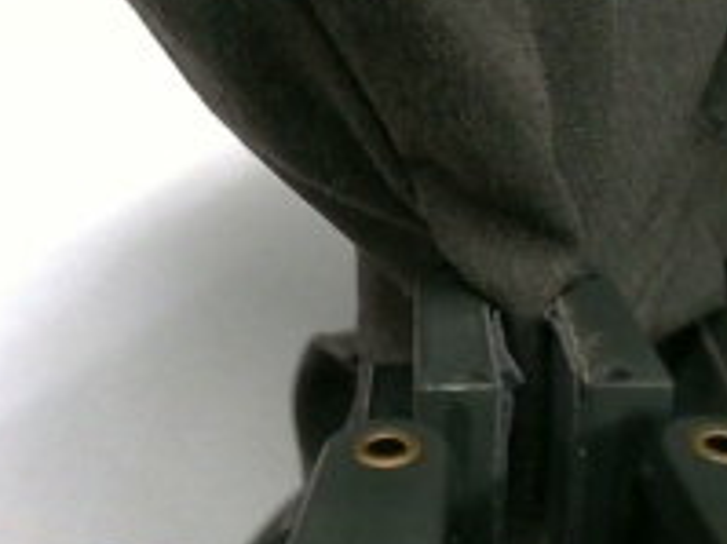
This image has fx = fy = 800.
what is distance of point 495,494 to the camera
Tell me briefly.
Around 0.079 metres.
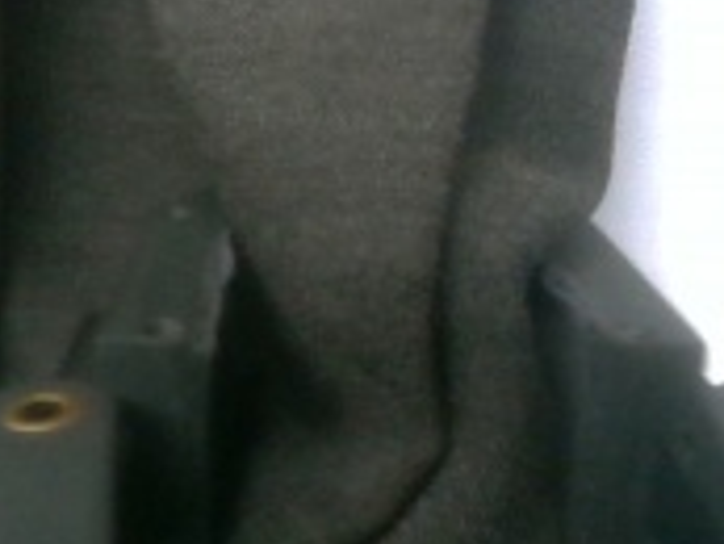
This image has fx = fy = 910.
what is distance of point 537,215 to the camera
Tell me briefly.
Around 0.094 metres.
